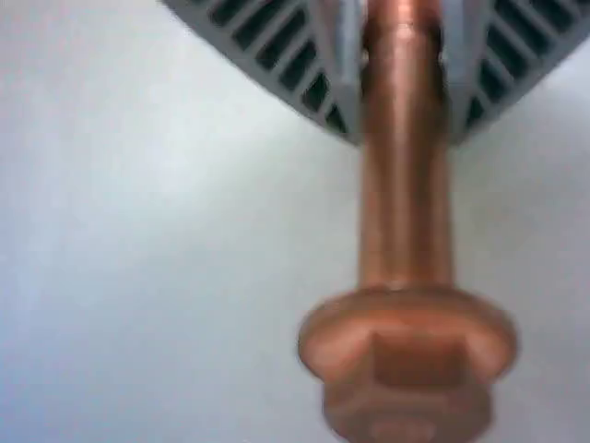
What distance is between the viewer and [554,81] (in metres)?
0.111

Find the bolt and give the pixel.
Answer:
(406, 231)
